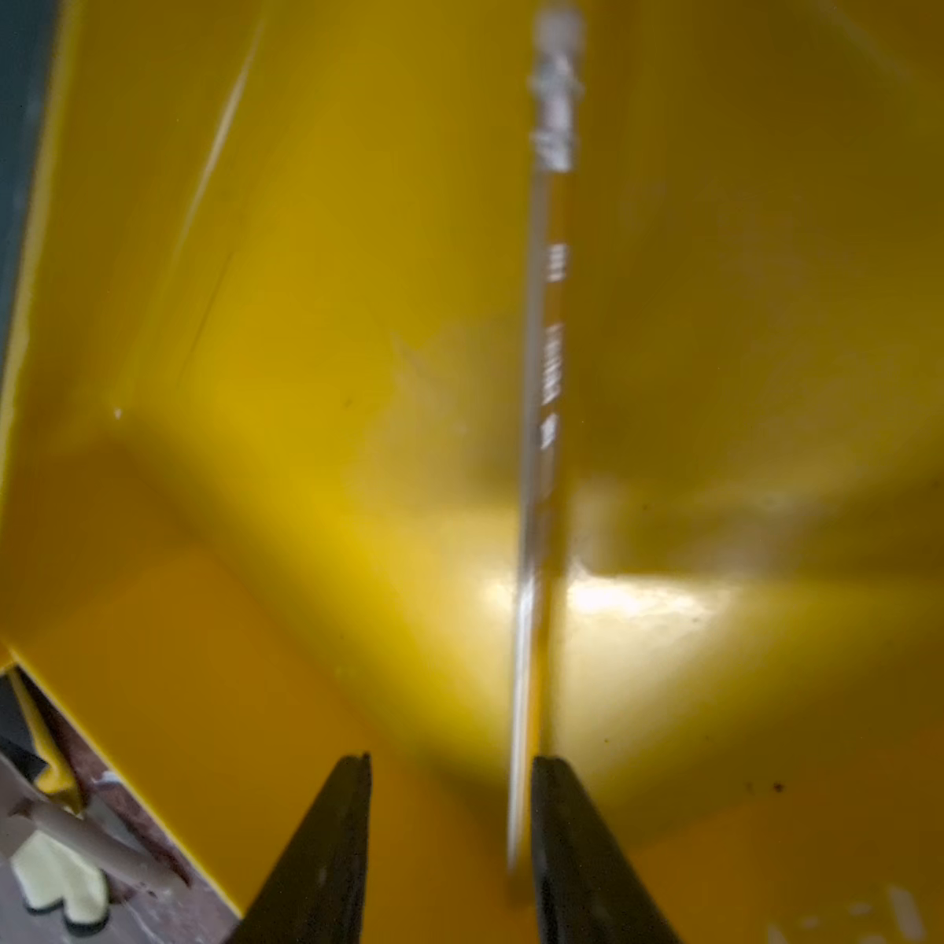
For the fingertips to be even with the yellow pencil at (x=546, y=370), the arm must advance 4.3 centimeters.
